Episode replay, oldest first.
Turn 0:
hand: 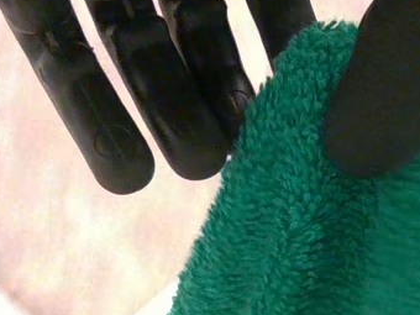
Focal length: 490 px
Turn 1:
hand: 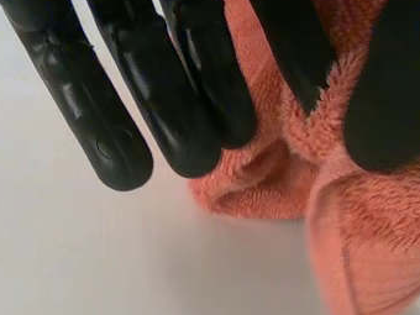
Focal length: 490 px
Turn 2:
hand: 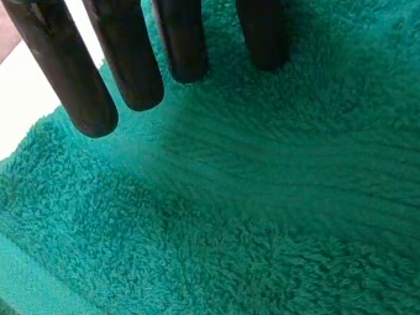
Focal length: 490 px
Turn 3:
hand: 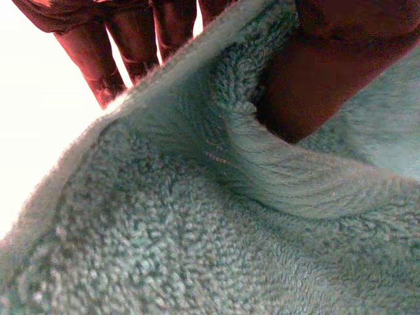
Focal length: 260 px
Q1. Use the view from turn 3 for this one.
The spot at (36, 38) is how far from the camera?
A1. about 21.2 in

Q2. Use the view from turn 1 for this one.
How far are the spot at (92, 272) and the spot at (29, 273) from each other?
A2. about 1.1 in

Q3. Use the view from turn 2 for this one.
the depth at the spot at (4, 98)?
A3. about 21.2 in

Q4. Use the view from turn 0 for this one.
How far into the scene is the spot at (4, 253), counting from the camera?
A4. about 24.6 in

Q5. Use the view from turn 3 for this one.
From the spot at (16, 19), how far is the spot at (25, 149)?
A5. about 10.5 in

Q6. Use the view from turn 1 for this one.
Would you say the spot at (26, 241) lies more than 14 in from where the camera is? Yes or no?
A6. no

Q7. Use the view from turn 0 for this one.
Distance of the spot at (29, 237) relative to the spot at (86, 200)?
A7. about 3.3 in

